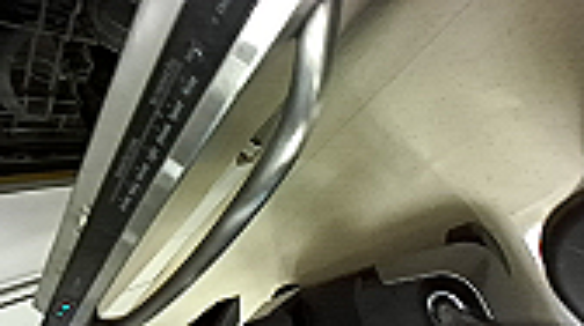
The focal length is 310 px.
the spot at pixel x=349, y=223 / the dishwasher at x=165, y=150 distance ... 82.6 cm
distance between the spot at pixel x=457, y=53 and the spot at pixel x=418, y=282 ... 55.0 cm
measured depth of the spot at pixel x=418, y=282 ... 55.7 cm
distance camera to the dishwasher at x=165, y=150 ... 21.6 cm
